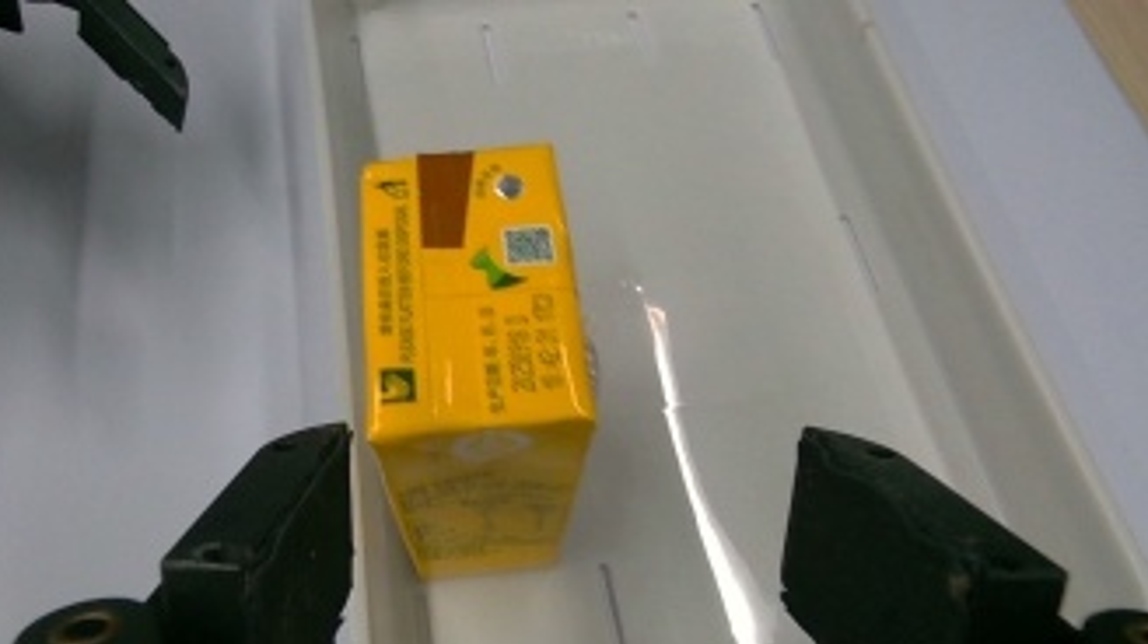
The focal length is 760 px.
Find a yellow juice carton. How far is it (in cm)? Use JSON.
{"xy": [474, 330], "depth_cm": 14.1}
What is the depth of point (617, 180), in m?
0.297
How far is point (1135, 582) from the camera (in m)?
0.198
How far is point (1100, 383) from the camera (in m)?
0.267
